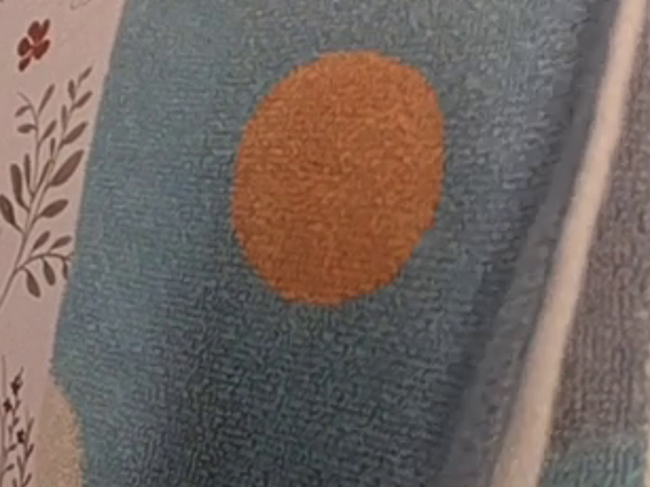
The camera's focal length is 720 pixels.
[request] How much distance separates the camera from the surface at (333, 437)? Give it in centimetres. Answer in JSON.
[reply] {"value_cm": 12.1}
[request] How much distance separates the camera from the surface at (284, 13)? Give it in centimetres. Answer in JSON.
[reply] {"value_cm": 14.0}
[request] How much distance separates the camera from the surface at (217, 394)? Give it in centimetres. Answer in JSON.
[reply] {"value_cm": 13.5}
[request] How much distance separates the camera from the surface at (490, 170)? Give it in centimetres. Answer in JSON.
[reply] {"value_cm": 11.3}
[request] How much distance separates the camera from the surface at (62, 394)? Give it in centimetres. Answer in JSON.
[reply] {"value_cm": 16.2}
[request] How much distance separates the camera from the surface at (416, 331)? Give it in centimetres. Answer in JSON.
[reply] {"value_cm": 11.6}
